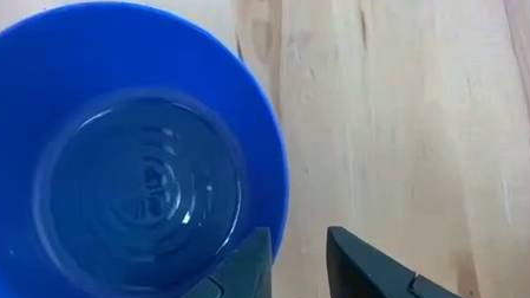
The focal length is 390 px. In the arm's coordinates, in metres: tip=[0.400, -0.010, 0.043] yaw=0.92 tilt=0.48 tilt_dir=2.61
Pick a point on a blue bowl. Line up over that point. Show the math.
Blue bowl: pixel (90, 50)
Where the gripper would land: (303, 241)
Offset right in the image ~ -0.076 m
Offset up in the image ~ 0.069 m
Image right, in the arm's axes = (cos(yaw), sin(yaw)) = (cos(0.92), sin(0.92)) = (0.606, 0.796)
Image up, in the arm's axes = (-sin(yaw), cos(yaw)) = (-0.796, 0.606)
Move = offset right * image right + offset up * image up = -0.076 * (0.606, 0.796) + 0.069 * (-0.796, 0.606) = (-0.101, -0.019) m
Goal = tip + move = (0.400, -0.010) + (-0.101, -0.019) = (0.299, -0.029) m
Distance to move = sqrt((-0.101)**2 + (-0.019)**2) = 0.103 m
Lined up already (within 0.02 m)? 0.103 >= 0.02, so no
